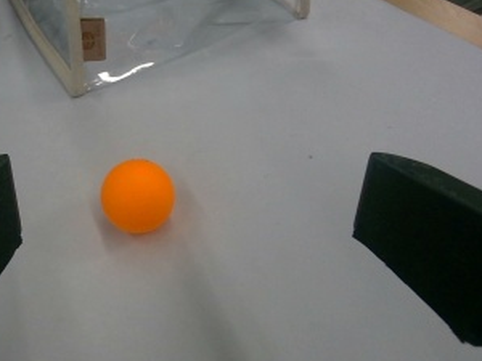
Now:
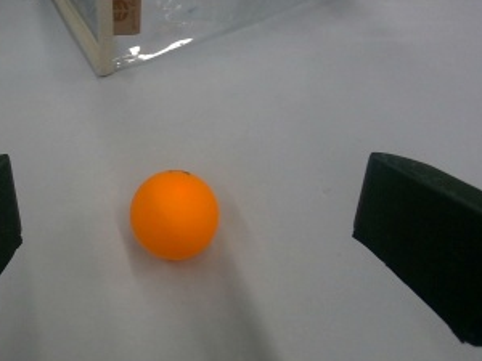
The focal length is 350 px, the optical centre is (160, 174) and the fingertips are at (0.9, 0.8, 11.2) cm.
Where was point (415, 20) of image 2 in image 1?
[334, 44]
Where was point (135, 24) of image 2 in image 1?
[101, 52]
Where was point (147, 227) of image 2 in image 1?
[114, 206]
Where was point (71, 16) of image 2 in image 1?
[47, 50]
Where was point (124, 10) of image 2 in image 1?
[91, 40]
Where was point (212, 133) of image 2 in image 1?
[170, 137]
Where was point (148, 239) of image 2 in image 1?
[117, 216]
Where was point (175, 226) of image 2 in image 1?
[138, 201]
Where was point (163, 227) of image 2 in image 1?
[127, 203]
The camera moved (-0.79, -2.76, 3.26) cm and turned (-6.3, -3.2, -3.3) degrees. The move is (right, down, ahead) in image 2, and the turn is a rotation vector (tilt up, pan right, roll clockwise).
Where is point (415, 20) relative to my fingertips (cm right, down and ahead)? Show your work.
In image 1: (334, 44)
Lens distortion: small
Without the rotation = (334, 44) rotated by (6.3, 3.2, 3.3) degrees = (377, 5)
Disparity in x = 377 - 415 = -38 px
Pixels from centre = 377 - 160 = 217 px
Depth = (focal length * move right - pixels from centre * move ahead) / disparity = (350 * (-0.79) - 217 * 3.26) / (-38) = (-276.5 - 707.42) / (-38) = -983.92 / (-38) = 25.9 cm
Right of the camera: about 19.1 cm
Down from the camera: about -11.6 cm
Offset = (right, down, depth) - fingertips = (19.1, -11.6, 25.9) - (0.9, 0.8, 11.2) = (18.2, -12.4, 14.7) cm
Between the fingers? no
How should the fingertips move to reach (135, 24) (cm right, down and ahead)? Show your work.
In image 1: (101, 52)
Lens distortion: small
Without the rotation = (101, 52) rotated by (6.3, 3.2, 3.3) degrees = (127, 5)
Disparity in y = 5 - 24 = -19 px
Pixels from centre = 5 - 174 = -169 px
Depth = (focal length * move down - pixels from centre * move ahead) / disparity = (350 * (-2.76) - (-169) * 3.26) / (-19) = (-966 - (-550.94)) / (-19) = -415.06 / (-19) = 21.8 cm
Right of the camera = (x - centre x) * depth / focal length = (135 - 160) * 21.8 / 350 = -1.6 cm
Down from the camera = (y - centre y) * depth / focal length = (24 - 174) * 21.8 / 350 = -9.3 cm
Offset = (right, down, depth) - fingertips = (-1.6, -9.3, 21.8) - (0.9, 0.8, 11.2) = (-2.5, -10.1, 10.6) cm
Between the fingers? no
